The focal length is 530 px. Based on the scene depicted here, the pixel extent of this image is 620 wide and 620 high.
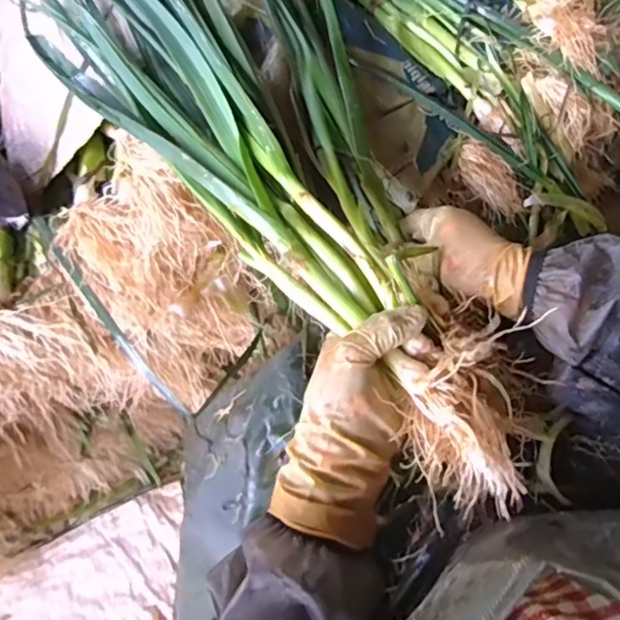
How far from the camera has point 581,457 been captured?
1.361 feet

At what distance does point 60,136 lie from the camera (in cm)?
54.6

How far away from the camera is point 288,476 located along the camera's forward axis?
13.71 inches

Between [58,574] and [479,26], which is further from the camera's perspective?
[58,574]

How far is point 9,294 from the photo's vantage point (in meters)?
0.559

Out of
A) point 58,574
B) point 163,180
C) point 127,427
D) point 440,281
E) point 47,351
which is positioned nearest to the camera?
point 440,281

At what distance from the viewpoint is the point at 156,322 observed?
0.531 m

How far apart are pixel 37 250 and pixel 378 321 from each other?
1.219 ft

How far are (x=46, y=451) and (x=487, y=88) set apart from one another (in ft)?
2.032

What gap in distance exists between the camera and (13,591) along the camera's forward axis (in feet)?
2.873

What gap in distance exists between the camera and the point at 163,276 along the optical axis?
487 millimetres

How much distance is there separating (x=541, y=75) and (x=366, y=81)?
186 mm

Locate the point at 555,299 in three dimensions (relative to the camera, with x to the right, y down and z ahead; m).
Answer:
(0.163, -0.007, 0.329)

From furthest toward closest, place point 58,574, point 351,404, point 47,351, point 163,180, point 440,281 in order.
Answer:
point 58,574, point 47,351, point 163,180, point 440,281, point 351,404

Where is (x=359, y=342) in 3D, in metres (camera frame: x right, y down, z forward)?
(0.035, 0.017, 0.341)

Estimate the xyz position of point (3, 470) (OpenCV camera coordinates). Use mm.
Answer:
(-290, 145, 631)

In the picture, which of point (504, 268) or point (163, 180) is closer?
point (504, 268)

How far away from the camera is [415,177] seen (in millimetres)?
487

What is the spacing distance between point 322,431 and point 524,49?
1.361 feet

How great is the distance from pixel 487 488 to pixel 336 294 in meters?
0.152

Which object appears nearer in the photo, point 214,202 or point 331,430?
point 331,430

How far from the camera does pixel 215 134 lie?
422 millimetres

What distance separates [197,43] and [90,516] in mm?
706
